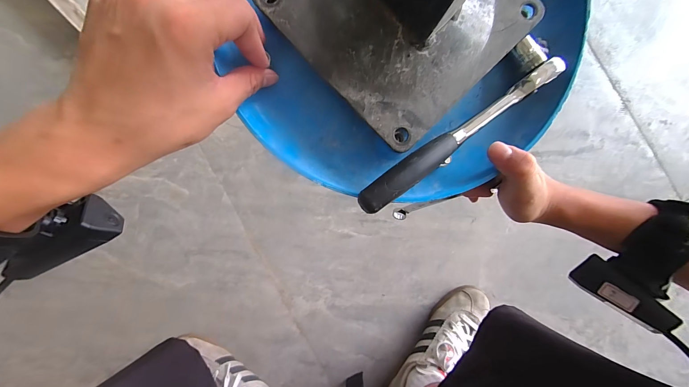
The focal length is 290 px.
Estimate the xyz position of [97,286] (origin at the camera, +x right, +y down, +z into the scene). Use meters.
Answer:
(-0.453, 0.171, 0.533)

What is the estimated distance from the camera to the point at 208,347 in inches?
20.22

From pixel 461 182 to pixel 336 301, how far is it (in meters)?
0.398

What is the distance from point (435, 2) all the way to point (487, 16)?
81 mm

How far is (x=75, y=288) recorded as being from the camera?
0.527 m

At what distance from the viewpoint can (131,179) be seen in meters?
0.539

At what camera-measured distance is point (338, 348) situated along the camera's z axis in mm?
550

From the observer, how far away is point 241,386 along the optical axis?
18.54 inches

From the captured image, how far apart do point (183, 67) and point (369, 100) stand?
0.123 m

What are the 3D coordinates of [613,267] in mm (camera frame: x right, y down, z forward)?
(235, 64, 254)

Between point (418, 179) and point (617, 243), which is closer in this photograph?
point (418, 179)

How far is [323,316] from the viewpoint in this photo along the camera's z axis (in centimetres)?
55.3

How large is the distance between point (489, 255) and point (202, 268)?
55.6cm

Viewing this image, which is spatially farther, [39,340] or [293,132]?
[39,340]

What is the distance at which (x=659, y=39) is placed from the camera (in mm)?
626

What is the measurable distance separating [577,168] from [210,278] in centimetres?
76.0

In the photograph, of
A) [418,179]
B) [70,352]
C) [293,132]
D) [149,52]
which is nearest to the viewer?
[149,52]

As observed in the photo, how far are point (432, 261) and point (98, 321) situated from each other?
2.077 feet

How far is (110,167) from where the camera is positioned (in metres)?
0.159

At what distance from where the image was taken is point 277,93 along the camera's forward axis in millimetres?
236

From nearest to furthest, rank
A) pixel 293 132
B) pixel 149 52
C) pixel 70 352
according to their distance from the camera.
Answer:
pixel 149 52 < pixel 293 132 < pixel 70 352

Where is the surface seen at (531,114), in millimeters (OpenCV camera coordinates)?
(160, -68, 249)

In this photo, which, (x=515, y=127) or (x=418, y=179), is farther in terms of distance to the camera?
(x=515, y=127)
